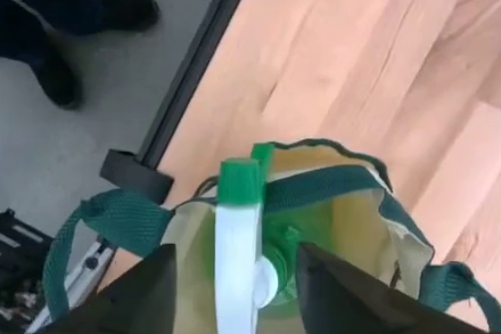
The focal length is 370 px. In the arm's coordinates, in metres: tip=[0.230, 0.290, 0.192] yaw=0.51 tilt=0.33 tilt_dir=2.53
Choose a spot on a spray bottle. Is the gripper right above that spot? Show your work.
Spray bottle: at (238, 271)
Where the gripper would land: (240, 252)
Offset right in the image ≈ 0.000 m
Offset up in the image ≈ -0.007 m
Image right, in the arm's axes = (cos(yaw), sin(yaw)) = (cos(0.51), sin(0.51)) = (0.873, 0.488)
Image up, in the arm's axes = (-sin(yaw), cos(yaw)) = (-0.488, 0.873)
Move = offset right · image right + offset up · image up = 0.000 · (0.873, 0.488) + (-0.007) · (-0.488, 0.873) = (0.003, -0.006) m
Goal = tip + move = (0.230, 0.290) + (0.003, -0.006) = (0.233, 0.284) m
Length of the move = √(0.003² + (-0.006)²) = 0.007 m
Lined up (within 0.02 m)? 0.007 < 0.02, so yes
